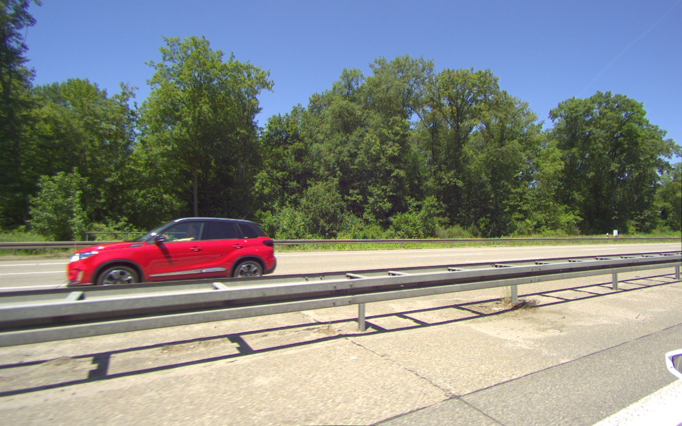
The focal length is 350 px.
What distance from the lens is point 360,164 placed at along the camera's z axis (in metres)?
48.7

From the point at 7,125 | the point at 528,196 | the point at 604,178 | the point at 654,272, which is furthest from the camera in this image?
the point at 604,178

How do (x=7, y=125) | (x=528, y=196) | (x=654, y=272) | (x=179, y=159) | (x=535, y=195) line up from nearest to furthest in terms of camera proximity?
(x=654, y=272)
(x=7, y=125)
(x=179, y=159)
(x=528, y=196)
(x=535, y=195)

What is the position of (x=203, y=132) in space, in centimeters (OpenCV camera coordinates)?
(-1593, -907, 3964)

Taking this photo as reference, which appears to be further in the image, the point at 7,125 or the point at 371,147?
the point at 371,147

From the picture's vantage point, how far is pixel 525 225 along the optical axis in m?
61.2

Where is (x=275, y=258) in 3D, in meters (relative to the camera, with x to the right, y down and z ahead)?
(-1.60, 0.99, 8.28)

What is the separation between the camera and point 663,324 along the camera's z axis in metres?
5.31

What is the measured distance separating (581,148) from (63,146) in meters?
81.2

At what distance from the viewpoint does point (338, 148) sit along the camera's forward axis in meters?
48.5

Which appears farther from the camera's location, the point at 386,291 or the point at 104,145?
the point at 104,145

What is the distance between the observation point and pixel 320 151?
51780 mm

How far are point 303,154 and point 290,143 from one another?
4636 millimetres

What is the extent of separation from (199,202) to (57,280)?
39.1m

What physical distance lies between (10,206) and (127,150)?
10545 mm

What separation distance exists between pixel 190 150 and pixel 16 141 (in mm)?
14807

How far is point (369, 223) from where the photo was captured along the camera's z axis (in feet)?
156

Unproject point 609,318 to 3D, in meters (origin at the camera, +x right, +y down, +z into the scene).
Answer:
(4.25, 1.59, 5.60)

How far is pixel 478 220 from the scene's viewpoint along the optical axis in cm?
5529

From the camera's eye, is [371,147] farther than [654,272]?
Yes

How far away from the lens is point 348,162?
48731 mm

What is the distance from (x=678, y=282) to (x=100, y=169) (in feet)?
148

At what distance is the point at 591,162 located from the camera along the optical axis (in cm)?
6648
